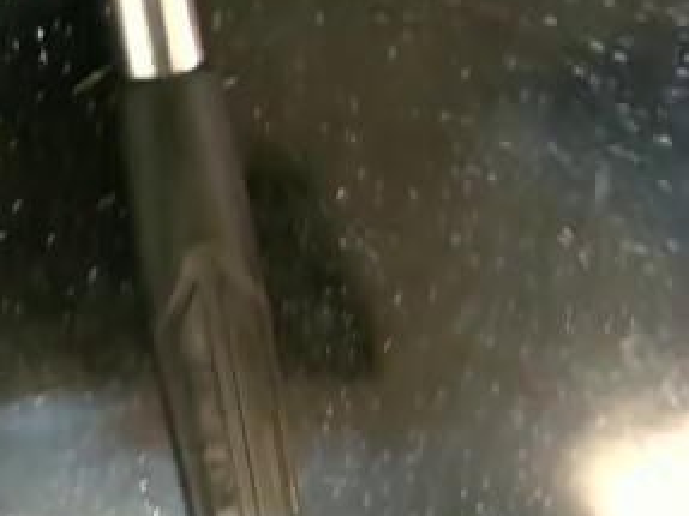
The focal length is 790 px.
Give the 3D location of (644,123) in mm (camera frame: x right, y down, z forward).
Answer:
(43, -20, 127)

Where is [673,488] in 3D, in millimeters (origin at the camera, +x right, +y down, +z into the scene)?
(57, 41, 148)

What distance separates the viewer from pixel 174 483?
4.65 inches

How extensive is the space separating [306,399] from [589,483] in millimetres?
55

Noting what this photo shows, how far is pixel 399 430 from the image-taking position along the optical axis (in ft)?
0.420

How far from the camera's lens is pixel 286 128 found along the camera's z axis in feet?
0.357

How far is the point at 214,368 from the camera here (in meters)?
0.096

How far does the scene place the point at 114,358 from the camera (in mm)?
109

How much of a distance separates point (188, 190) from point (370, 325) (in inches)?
1.56

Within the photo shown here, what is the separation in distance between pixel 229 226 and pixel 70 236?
0.023 meters

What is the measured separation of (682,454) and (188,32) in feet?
0.367

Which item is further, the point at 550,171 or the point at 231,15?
the point at 550,171

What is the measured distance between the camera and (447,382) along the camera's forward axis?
129 millimetres

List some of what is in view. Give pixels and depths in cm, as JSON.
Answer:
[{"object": "hammer", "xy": [210, 402], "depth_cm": 9.7}]

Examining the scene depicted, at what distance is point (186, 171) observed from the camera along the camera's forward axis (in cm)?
9.4

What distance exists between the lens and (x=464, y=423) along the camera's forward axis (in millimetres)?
132

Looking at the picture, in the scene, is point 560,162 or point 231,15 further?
point 560,162
